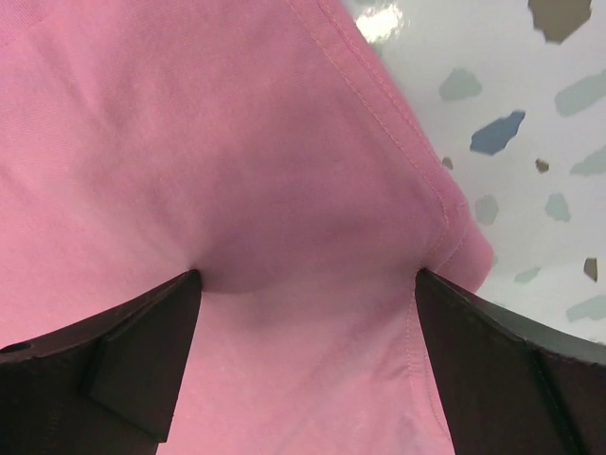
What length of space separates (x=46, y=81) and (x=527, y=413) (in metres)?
0.162

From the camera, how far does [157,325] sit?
0.348 feet

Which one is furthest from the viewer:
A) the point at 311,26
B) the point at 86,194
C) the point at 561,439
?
the point at 86,194

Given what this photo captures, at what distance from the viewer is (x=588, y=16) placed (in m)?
0.114

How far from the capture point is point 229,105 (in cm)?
12.3

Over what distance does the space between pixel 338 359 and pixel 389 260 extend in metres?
0.054

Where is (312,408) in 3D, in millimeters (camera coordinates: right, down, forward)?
(1, 84, 179)

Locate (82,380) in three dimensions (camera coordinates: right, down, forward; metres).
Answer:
(-0.045, 0.029, 0.072)

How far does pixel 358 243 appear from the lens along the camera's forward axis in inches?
5.56

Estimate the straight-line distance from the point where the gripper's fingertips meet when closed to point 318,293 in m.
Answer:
0.009

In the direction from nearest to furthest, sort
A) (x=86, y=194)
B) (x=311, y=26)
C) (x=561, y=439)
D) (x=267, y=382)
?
(x=561, y=439), (x=311, y=26), (x=86, y=194), (x=267, y=382)

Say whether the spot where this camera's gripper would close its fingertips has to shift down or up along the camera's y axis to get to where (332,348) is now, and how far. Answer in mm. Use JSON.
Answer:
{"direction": "down", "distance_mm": 33}

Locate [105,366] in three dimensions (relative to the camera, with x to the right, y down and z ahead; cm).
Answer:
(-4.4, 2.9, 8.0)

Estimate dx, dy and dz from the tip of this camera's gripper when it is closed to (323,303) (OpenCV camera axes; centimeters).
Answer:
(0.7, 1.1, 0.5)

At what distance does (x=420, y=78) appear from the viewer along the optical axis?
0.398ft

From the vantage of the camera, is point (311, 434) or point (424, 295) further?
point (311, 434)

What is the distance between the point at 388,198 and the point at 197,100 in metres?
0.074

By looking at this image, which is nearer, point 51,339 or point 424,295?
point 51,339

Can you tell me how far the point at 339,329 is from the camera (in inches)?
6.29

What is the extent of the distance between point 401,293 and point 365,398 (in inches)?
2.36

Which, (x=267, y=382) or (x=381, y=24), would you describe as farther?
(x=267, y=382)

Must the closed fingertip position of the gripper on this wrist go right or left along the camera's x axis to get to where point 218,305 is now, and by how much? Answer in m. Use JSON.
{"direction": "left", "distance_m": 0.037}

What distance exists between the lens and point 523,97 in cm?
12.4

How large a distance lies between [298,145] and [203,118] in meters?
0.033

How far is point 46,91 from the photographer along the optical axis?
122 millimetres

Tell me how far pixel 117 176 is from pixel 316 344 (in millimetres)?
104

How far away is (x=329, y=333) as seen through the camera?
161 millimetres
